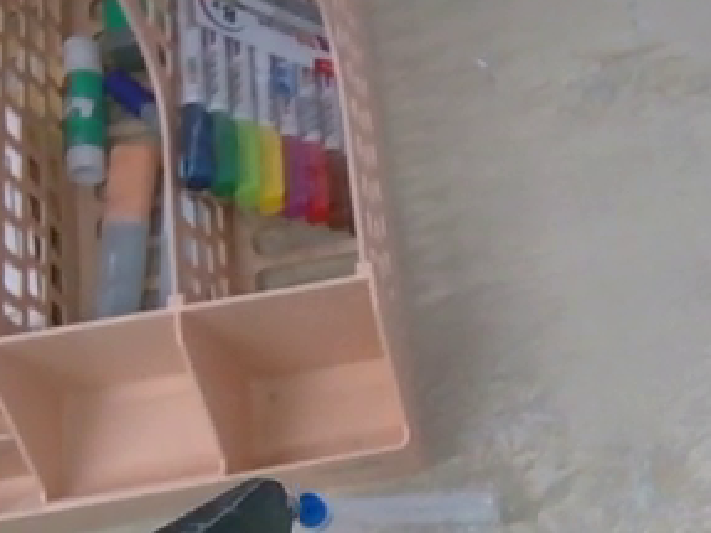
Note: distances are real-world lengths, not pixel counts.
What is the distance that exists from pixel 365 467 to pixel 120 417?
118mm

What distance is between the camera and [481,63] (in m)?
0.608

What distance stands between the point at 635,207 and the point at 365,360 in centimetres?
15.8

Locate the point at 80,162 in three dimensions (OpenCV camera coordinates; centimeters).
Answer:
(-13.4, -5.1, 60.4)

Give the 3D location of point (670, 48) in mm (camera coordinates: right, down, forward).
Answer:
(172, -121, 585)

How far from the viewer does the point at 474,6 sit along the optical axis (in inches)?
24.65

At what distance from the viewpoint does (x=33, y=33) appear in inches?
24.08

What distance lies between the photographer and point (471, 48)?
2.014ft

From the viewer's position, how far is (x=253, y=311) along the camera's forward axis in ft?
1.580

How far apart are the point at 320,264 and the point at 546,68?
0.537 ft

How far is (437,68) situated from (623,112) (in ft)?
0.347

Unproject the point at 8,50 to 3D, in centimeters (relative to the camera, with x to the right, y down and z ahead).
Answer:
(-16.0, -10.1, 58.3)

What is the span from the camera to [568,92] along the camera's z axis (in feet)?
1.928

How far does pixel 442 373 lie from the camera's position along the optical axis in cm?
53.3

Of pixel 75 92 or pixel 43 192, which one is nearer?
pixel 43 192

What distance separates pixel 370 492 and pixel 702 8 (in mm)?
322

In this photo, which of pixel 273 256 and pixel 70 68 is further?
pixel 70 68

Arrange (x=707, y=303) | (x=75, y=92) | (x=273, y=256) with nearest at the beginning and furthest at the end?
(x=707, y=303)
(x=273, y=256)
(x=75, y=92)

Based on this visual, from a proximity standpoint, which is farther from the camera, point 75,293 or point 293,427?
point 75,293

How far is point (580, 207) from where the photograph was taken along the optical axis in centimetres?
55.5

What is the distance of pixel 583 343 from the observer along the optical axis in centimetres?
52.3

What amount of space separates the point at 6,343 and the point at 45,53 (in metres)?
0.191

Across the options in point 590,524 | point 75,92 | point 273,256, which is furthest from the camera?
point 75,92
